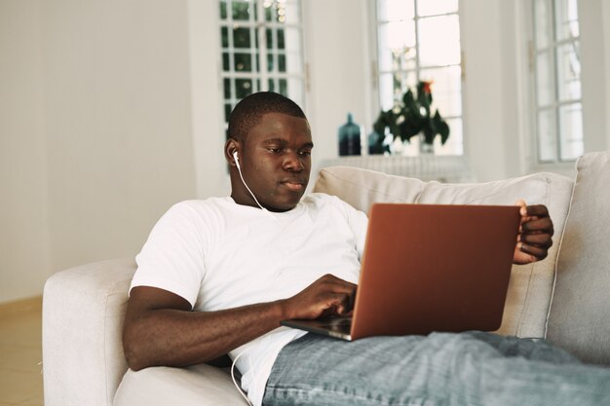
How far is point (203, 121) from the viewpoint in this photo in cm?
548

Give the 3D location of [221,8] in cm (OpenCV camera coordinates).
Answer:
(-63, -148, 575)

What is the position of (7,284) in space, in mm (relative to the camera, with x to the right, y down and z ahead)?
(-1992, 548, 5055)

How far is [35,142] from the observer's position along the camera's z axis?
5.40m

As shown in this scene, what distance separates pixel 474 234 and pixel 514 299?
1.67 feet

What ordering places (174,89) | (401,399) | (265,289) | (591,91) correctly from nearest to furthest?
(401,399) → (265,289) → (591,91) → (174,89)

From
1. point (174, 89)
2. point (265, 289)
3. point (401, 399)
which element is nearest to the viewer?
point (401, 399)

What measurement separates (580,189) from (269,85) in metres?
4.24

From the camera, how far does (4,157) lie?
5.08 meters

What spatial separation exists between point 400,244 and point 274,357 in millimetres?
382

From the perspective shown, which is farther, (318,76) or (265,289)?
(318,76)

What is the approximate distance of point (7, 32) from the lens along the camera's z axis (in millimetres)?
5160

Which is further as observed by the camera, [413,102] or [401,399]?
[413,102]

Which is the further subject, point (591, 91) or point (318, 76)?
point (318, 76)

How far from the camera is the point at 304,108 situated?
19.6ft

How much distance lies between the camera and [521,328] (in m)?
1.85

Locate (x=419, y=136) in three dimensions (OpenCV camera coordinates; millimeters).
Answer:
(908, -526, 5992)

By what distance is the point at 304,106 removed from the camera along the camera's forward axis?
19.6 feet

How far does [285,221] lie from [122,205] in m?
3.82

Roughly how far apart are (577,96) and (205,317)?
3.90m

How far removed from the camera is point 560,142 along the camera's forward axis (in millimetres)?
5066

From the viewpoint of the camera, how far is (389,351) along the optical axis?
138 centimetres

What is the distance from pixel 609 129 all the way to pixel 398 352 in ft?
11.3
